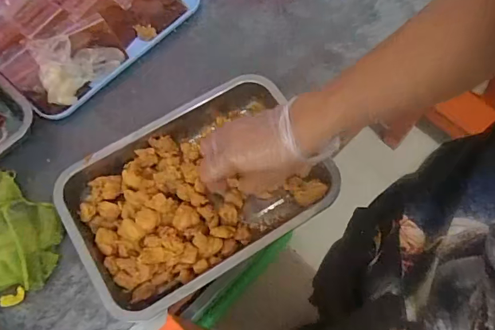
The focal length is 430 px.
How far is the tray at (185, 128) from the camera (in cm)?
53.8
